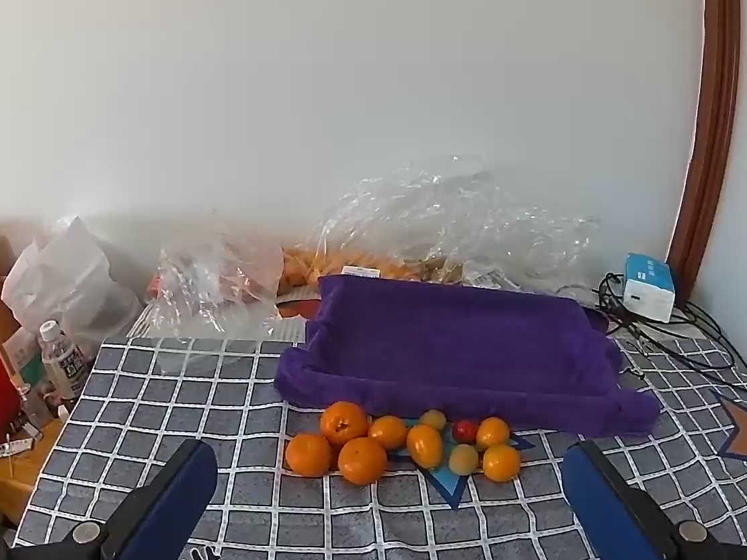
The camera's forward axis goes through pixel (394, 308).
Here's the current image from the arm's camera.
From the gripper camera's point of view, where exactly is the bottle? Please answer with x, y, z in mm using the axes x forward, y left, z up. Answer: (446, 453, -58)
